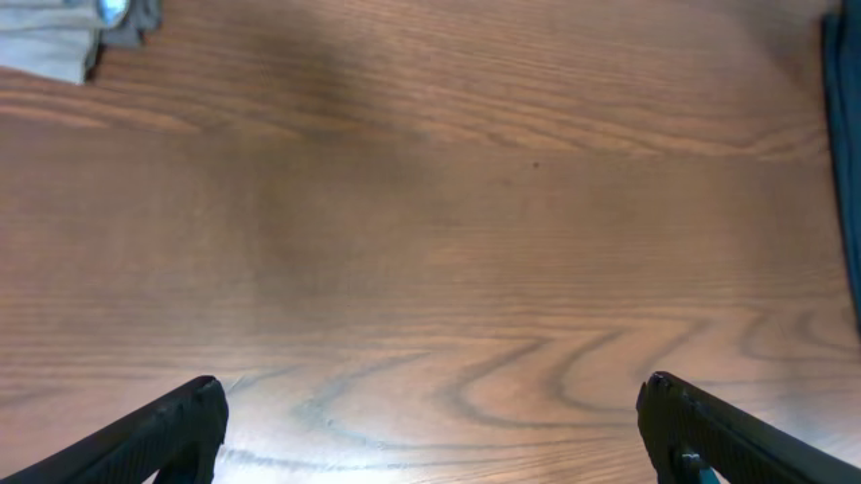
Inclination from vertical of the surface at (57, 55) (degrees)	67°
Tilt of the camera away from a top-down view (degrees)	19°
